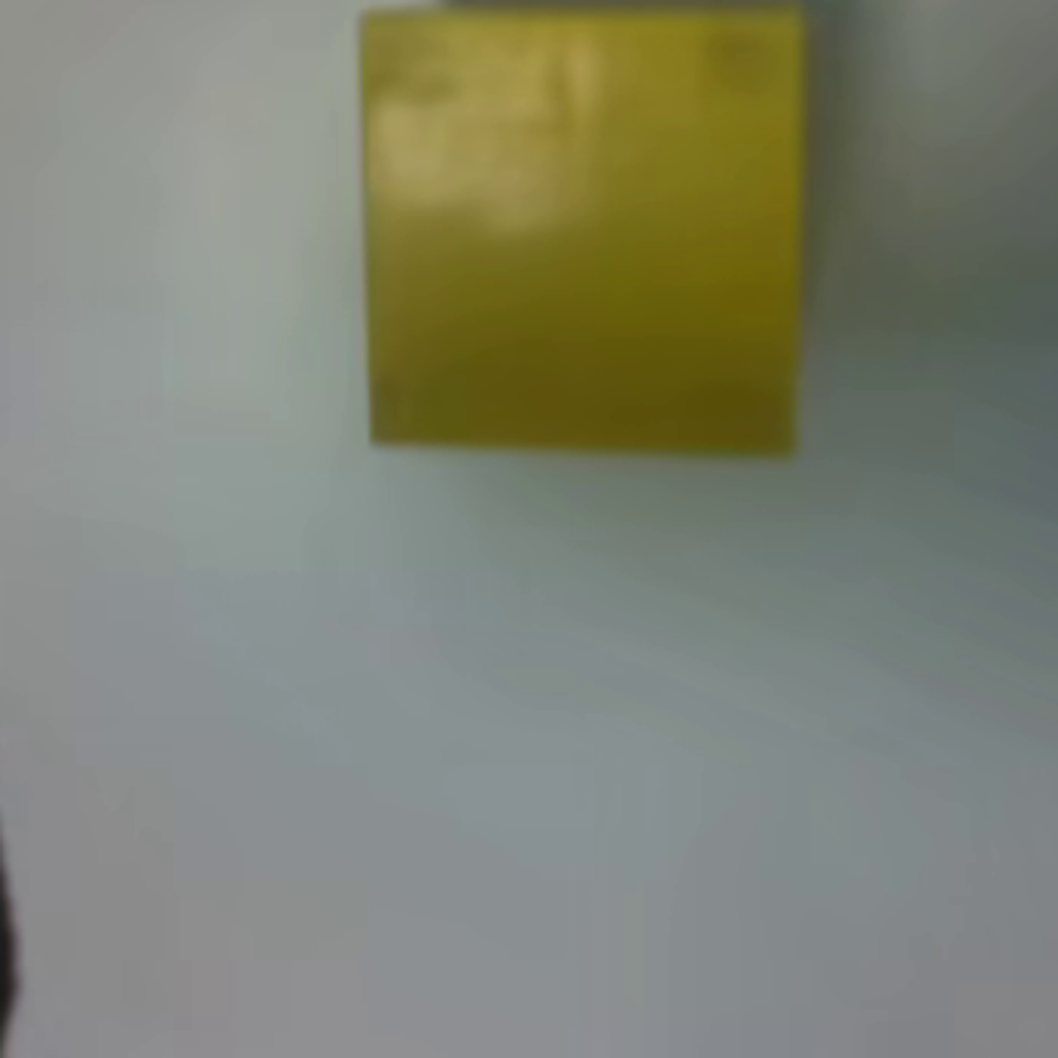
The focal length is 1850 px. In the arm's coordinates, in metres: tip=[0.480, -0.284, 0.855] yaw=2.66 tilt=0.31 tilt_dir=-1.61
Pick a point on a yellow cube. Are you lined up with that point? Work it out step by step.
Yellow cube: at (586, 233)
Going straight down, the gripper lands at: (673, 498)
Offset right in the picture ≈ -0.007 m
Offset up in the picture ≈ 0.033 m
Picture right, in the arm's axes = (cos(yaw), sin(yaw)) = (cos(2.66), sin(2.66)) = (-0.886, 0.463)
Picture up, in the arm's axes = (-sin(yaw), cos(yaw)) = (-0.463, -0.886)
Move = offset right × picture right + offset up × picture up = -0.007 × (-0.886, 0.463) + 0.033 × (-0.463, -0.886) = (-0.009, -0.032) m
Target = tip + move = (0.480, -0.284) + (-0.009, -0.032) = (0.471, -0.316) m
Distance to move = √((-0.009)² + (-0.032)²) = 0.033 m
Lined up (within 0.02 m)? 0.033 ≥ 0.02, so no
